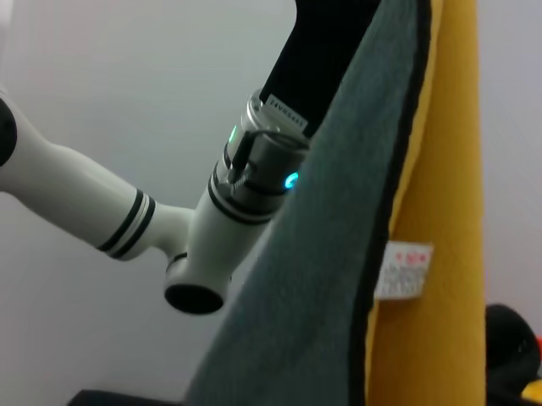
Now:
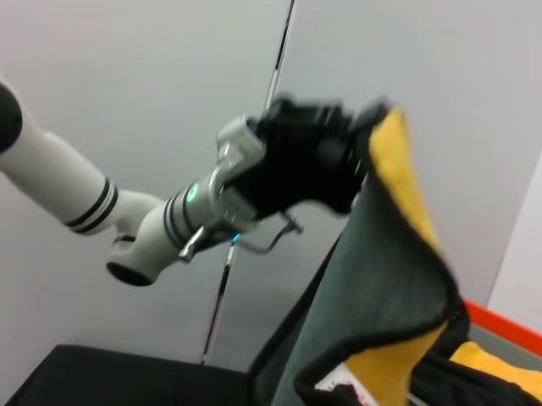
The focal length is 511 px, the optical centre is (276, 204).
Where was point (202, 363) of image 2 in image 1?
out of view
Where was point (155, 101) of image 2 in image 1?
[179, 132]
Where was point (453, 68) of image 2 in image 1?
[499, 84]
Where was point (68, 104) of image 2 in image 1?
[90, 140]
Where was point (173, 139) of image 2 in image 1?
[198, 172]
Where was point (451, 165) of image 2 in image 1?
[506, 189]
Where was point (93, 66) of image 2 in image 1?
[116, 100]
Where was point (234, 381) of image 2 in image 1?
out of view
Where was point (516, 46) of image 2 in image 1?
out of view
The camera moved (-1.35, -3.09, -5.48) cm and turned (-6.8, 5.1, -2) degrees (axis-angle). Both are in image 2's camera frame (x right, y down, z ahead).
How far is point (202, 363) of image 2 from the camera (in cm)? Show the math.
Match in image 1: out of view, so can't triangulate
Estimated depth ≈ 70.5 cm
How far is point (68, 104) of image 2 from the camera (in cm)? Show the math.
Match in image 1: (90, 140)
Lens distortion: small
Without the rotation = (90, 140) rotated by (6.8, -5.1, 2) degrees = (35, 66)
Shift in y = 66 − 104 = -38 px
Pixels from centre = 66 − 204 = -138 px
Depth = (focal length × move down − pixels from centre × move ahead) ÷ shift = (511 × (-3.09) − (-138) × (-5.48)) ÷ (-38) = (-1578.99 − 756.24) ÷ (-38) = -2335.23 ÷ (-38) = 61.5 cm
